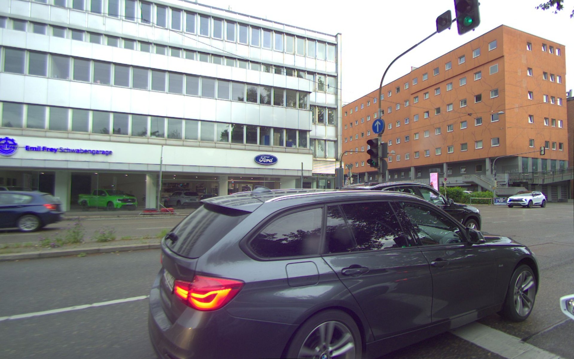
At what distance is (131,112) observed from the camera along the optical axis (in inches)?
947

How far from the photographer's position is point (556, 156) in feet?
174

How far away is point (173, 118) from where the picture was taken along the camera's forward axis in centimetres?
2530

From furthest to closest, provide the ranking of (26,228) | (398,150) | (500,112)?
(398,150)
(500,112)
(26,228)

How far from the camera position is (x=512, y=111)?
1921 inches

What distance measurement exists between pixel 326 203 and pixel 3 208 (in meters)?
12.8

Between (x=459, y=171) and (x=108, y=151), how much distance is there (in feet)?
195

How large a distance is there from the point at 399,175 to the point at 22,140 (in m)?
70.4

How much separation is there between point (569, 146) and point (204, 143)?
70.4 metres

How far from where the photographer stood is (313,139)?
31980mm

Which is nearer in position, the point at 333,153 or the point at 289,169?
the point at 289,169

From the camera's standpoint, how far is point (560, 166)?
53.9 meters

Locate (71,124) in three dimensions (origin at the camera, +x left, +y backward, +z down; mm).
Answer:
(18702, -25340, -4765)

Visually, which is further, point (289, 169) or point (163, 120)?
point (289, 169)

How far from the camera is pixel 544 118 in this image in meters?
52.4

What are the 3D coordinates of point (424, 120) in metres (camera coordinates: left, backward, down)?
(-28.72, -62.57, -12.55)

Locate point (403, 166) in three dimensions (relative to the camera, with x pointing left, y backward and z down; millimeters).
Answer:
(-27720, -71222, -3630)

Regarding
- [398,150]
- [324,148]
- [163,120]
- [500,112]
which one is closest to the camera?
[163,120]

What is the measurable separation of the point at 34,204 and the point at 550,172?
62.1m

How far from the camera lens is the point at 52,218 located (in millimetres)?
10816

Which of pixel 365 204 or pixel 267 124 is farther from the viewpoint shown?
pixel 267 124

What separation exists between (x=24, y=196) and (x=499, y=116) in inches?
2320

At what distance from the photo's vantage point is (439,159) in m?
59.0
